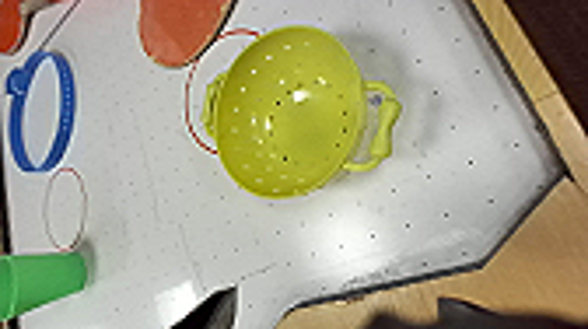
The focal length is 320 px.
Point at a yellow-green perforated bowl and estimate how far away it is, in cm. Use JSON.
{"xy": [285, 113], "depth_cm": 26.6}
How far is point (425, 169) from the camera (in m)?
0.211
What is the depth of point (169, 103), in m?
0.355
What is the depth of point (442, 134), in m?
0.207
